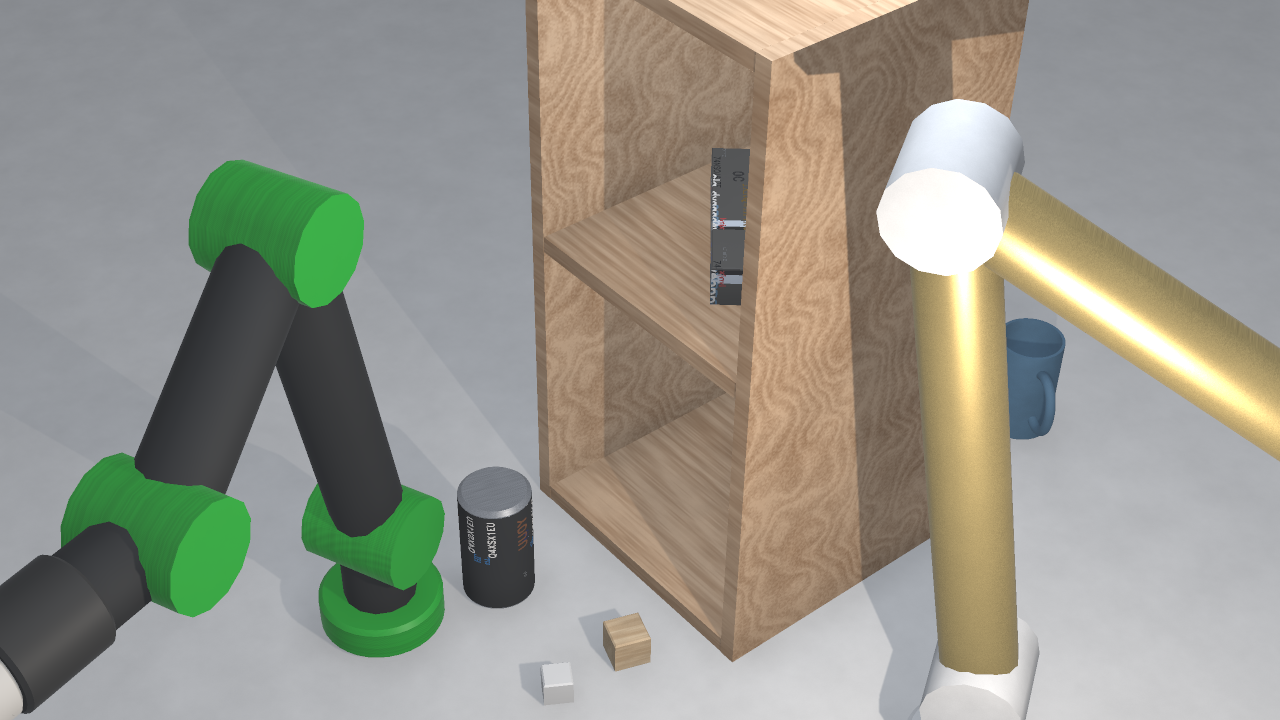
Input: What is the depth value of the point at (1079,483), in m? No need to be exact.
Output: About 1.8 metres.
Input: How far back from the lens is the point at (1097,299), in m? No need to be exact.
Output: Its depth is about 1.2 metres.
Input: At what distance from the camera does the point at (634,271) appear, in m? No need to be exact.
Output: About 1.5 metres.
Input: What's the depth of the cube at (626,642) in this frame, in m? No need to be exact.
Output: About 1.6 metres.
